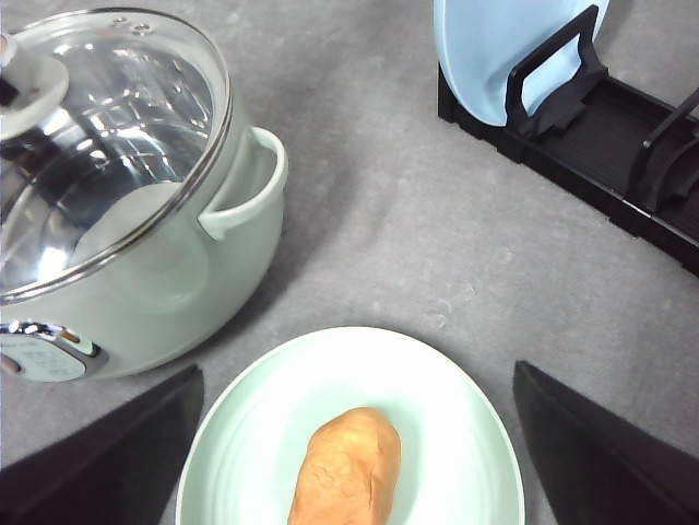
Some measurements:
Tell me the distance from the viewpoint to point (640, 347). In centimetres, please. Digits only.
33.2
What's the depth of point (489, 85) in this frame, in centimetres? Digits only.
40.6
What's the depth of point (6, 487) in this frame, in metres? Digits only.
0.072
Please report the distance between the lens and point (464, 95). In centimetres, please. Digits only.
37.7
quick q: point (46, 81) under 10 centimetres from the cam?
no
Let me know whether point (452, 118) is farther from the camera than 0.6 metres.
no
